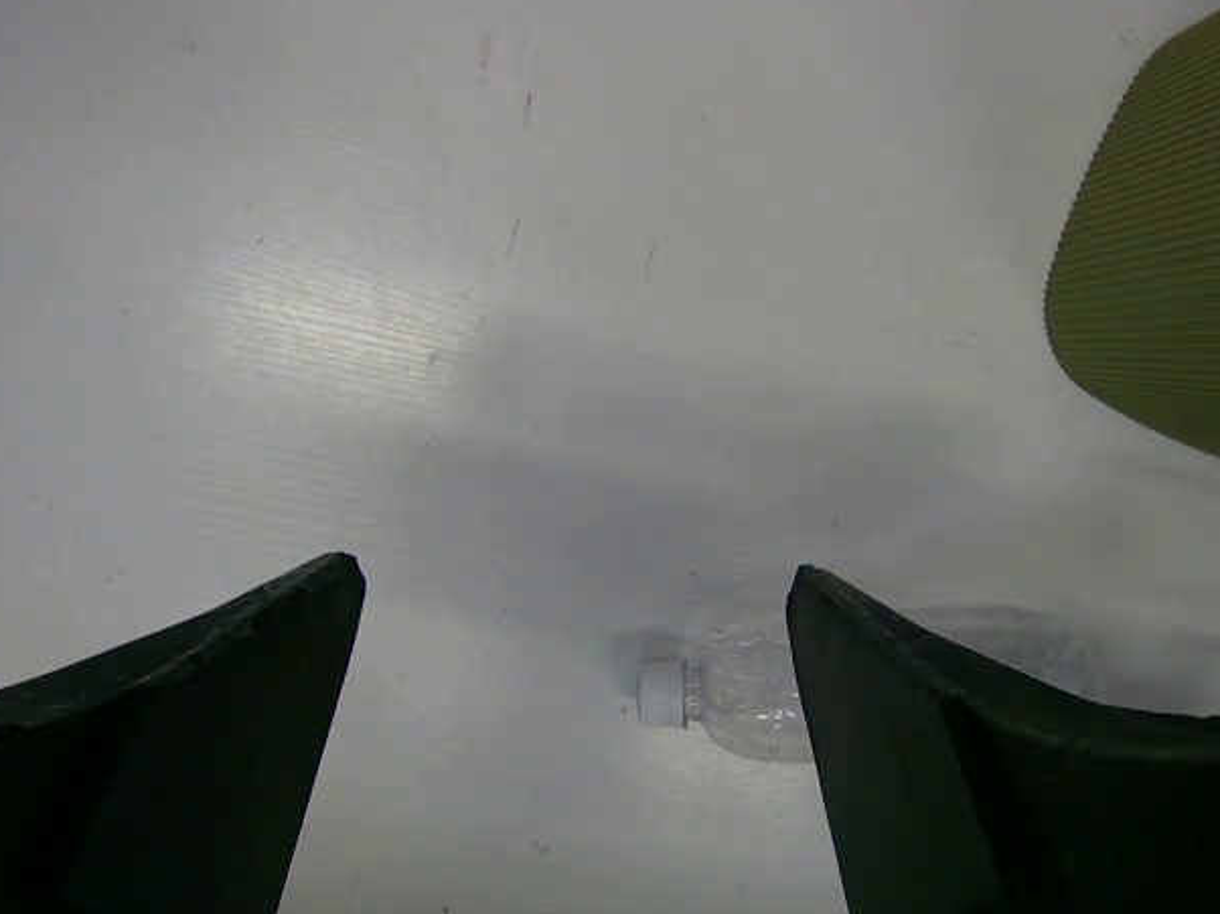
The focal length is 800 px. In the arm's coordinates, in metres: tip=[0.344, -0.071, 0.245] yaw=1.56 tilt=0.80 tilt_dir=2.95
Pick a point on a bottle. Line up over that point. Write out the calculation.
Bottle: pixel (736, 686)
Going straight down, the gripper lands at: (506, 472)
Error right in the picture ≈ 0.114 m
Error up in the picture ≈ -0.109 m
Picture right, in the arm's axes = (cos(yaw), sin(yaw)) = (cos(1.56), sin(1.56)) = (0.011, 1.000)
Picture up, in the arm's axes = (-sin(yaw), cos(yaw)) = (-1.000, 0.011)
Move = error right * picture right + error up * picture up = 0.114 * (0.011, 1.000) + (-0.109) * (-1.000, 0.011) = (0.110, 0.113) m
Target = tip + move = (0.344, -0.071) + (0.110, 0.113) = (0.454, 0.042) m
Length of the move = sqrt(0.110^2 + 0.113^2) = 0.158 m
Lined up to begin with (within 0.02 m)? 0.158 >= 0.02, so no
